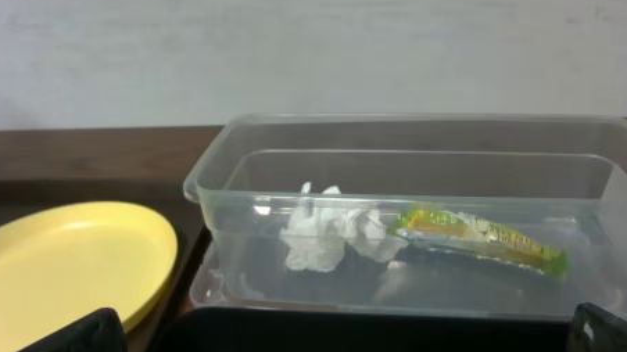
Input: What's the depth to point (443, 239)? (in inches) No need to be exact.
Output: 11
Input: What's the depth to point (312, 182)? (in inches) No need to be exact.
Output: 16
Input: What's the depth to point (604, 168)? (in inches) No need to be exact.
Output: 13
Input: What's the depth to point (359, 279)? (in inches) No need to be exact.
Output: 12
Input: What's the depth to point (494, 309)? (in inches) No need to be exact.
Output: 12
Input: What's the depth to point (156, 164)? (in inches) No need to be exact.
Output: 21
